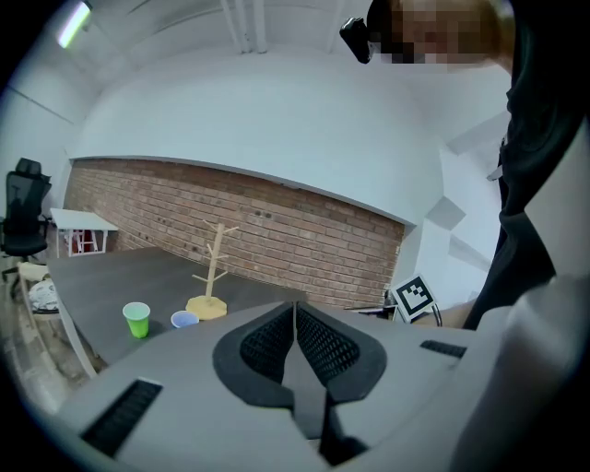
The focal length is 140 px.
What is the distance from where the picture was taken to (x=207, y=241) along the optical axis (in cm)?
89.2

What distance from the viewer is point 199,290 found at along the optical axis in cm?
56.3

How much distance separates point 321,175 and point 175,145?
1.077 m

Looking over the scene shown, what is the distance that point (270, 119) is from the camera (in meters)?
0.777

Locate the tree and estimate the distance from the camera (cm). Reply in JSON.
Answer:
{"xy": [213, 268], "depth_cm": 46.1}

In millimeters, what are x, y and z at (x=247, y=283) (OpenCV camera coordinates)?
(-288, 312, 821)

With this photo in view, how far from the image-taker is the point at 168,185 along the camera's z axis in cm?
86.4

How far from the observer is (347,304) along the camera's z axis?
3.165ft

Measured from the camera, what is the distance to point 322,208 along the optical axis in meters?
0.949

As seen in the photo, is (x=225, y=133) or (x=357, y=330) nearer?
(x=357, y=330)

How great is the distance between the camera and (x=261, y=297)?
703 mm

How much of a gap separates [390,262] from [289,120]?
4.273 ft

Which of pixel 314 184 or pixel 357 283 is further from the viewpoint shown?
pixel 357 283

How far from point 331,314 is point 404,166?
1247 millimetres

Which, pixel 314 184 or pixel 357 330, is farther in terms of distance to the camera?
pixel 314 184

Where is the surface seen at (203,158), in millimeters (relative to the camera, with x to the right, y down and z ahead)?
(-591, -496, 754)

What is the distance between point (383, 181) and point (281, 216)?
2.430 ft

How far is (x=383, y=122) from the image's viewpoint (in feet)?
2.700
